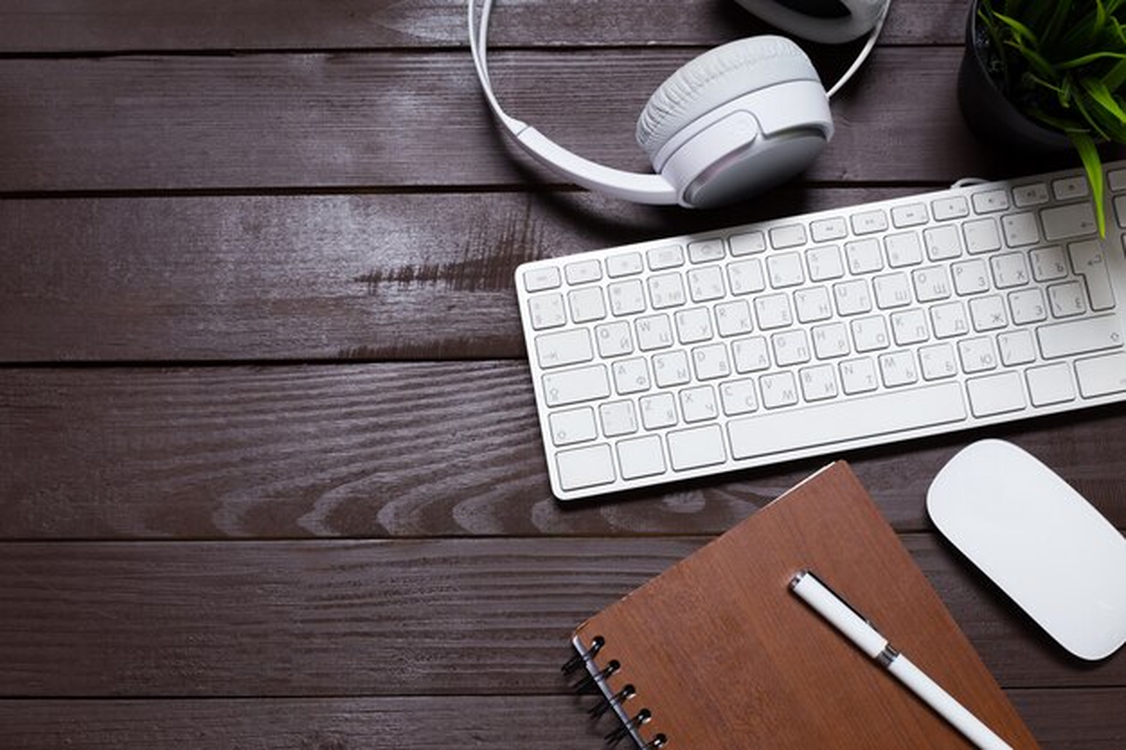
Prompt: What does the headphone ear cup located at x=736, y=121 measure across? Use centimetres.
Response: 8.0

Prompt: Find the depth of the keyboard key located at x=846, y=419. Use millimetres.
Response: 775

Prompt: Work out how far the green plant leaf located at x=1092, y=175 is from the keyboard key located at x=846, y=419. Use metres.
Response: 0.149

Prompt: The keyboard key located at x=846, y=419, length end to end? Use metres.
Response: 0.105

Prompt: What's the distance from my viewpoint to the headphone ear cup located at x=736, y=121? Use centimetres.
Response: 74.8

